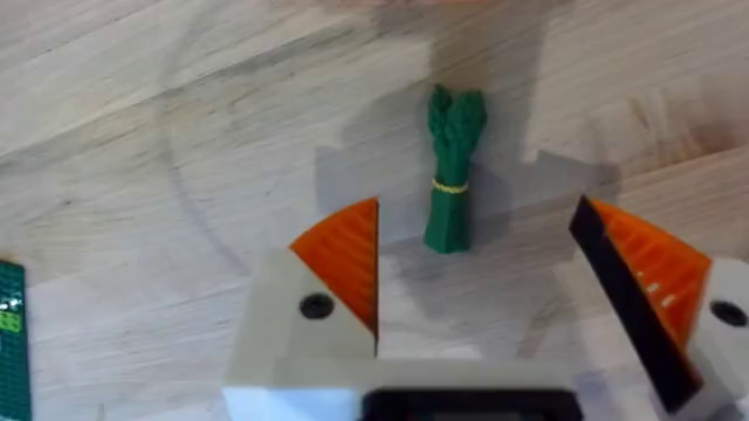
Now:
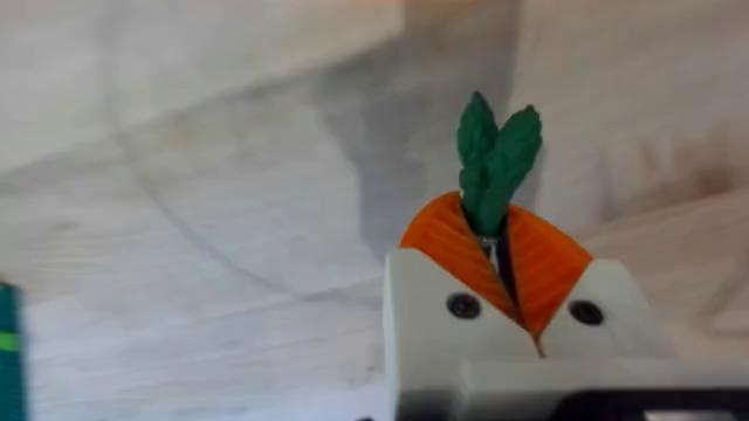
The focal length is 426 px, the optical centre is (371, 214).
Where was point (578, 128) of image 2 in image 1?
[565, 86]
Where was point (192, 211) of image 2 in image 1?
[186, 184]
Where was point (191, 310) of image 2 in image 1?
[186, 288]
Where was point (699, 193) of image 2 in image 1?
[698, 152]
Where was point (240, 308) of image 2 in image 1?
[234, 285]
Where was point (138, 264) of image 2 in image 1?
[136, 241]
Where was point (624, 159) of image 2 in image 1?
[615, 118]
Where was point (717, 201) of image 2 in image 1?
[719, 160]
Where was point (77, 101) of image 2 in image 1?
[79, 77]
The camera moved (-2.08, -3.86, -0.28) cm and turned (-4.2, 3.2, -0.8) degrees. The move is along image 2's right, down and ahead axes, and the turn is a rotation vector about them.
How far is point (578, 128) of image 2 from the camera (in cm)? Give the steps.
Match in image 1: (565, 86)
Lens distortion: small
Corrected for the turn = (565, 86) rotated by (4.2, -3.2, 0.8) degrees = (543, 57)
Disparity in y = 57 − 128 = -71 px
Pixels from centre = 57 − 214 = -157 px
Depth = (focal length × move down − pixels from centre × move ahead) / disparity = (426 × (-3.86) − (-157) × (-0.28)) / (-71) = (-1644.36 − 43.96) / (-71) = -1688.32 / (-71) = 23.8 cm
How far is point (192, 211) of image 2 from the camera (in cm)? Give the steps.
Match in image 1: (186, 184)
Lens distortion: small
Corrected for the turn = (186, 184) rotated by (4.2, -3.2, 0.8) degrees = (156, 148)
Disparity in y = 148 − 211 = -63 px
Pixels from centre = 148 − 214 = -66 px
Depth = (focal length × move down − pixels from centre × move ahead) / disparity = (426 × (-3.86) − (-66) × (-0.28)) / (-63) = (-1644.36 − 18.48) / (-63) = -1662.84 / (-63) = 26.4 cm
